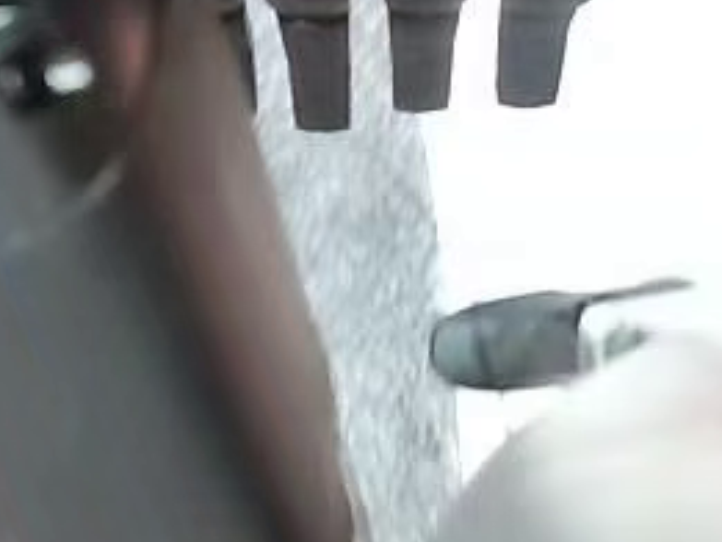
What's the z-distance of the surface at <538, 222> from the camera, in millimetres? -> about 648 mm
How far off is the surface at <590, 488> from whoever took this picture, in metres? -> about 0.104 m
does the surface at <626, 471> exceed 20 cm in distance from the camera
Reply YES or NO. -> NO
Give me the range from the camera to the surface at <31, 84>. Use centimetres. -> about 4.1 cm
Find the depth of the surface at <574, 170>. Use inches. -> about 25.6 in
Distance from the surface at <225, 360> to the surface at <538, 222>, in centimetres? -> about 61.1 cm
